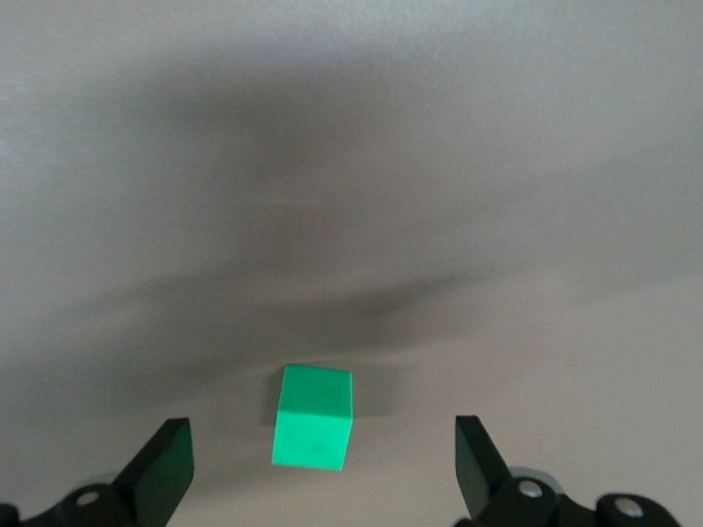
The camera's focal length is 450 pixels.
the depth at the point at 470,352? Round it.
approximately 24 cm
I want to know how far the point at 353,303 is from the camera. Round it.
approximately 22 cm
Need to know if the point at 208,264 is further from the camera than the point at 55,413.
no
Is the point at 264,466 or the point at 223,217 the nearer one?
the point at 223,217
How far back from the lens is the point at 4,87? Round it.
approximately 18 cm
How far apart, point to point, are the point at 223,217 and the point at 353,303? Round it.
approximately 8 cm
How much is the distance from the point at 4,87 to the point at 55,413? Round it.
approximately 17 cm
